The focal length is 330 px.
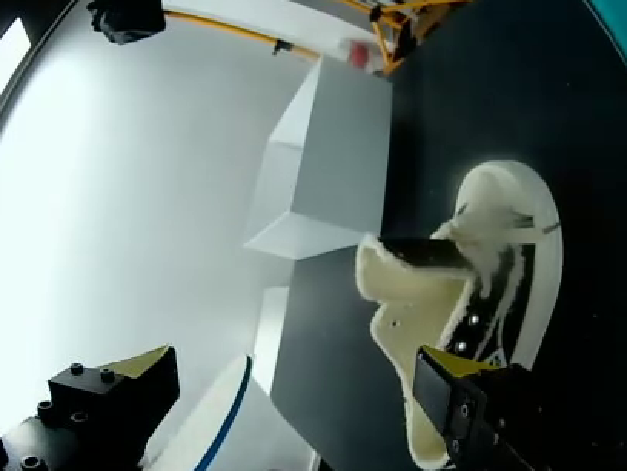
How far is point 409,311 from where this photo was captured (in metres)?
0.24

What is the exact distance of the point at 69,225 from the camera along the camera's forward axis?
132.1cm

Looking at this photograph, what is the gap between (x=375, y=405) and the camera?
1.194ft

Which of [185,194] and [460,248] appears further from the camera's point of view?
[185,194]

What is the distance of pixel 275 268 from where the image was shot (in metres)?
1.67

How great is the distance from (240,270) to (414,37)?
184.2cm

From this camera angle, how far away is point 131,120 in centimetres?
149.7

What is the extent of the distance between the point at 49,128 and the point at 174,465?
198.2 centimetres

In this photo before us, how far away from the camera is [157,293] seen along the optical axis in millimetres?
1438

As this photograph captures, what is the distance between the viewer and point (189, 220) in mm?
1541

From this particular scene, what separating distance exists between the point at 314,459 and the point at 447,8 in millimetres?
2798

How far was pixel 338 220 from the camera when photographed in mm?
454

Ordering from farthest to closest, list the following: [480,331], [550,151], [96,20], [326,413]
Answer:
[96,20]
[326,413]
[550,151]
[480,331]

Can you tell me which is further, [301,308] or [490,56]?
[301,308]

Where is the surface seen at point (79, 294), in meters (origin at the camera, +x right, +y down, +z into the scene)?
(-1.161, 0.293, 1.290)

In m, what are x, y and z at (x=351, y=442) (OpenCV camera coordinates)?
(0.055, 0.285, 0.381)

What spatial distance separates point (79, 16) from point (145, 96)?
41.03 inches
